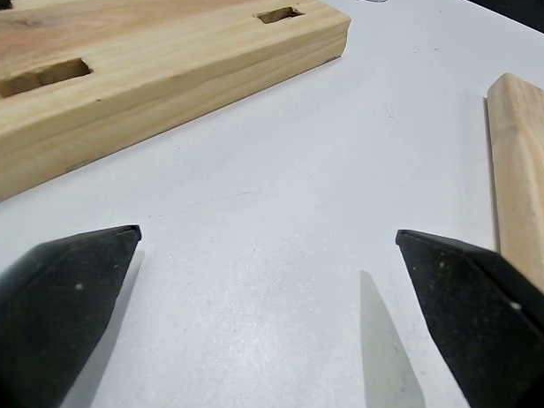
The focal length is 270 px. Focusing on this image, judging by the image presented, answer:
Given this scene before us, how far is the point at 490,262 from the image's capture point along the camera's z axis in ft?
0.206

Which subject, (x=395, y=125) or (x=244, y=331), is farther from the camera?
(x=395, y=125)

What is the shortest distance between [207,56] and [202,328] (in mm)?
134

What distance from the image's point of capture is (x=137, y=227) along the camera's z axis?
10.1 cm

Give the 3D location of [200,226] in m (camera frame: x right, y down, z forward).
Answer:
(-0.031, 0.010, 0.115)

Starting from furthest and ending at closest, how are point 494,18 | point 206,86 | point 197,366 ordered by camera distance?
point 494,18
point 206,86
point 197,366

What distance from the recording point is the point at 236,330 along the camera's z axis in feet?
0.299

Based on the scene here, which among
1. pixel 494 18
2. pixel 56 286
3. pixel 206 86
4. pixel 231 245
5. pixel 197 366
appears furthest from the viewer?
pixel 494 18

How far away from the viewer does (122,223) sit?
10.9cm

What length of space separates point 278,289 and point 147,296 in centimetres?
4.8

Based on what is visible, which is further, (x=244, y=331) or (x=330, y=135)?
(x=330, y=135)

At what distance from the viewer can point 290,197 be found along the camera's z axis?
13.1cm

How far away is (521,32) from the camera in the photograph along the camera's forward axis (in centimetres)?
34.0

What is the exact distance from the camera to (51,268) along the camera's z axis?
0.059 meters

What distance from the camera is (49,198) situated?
110 millimetres

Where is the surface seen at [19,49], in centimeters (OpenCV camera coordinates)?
(-11.6, -7.1, 12.4)

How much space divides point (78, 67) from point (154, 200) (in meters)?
0.075

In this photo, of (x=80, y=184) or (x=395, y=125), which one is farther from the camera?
(x=395, y=125)

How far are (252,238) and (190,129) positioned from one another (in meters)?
0.073

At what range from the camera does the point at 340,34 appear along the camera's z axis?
0.207 m

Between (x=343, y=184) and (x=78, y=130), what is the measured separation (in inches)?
4.94

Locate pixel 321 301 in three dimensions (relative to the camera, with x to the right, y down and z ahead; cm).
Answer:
(1.9, 3.8, 10.2)

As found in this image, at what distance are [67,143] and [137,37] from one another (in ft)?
0.231
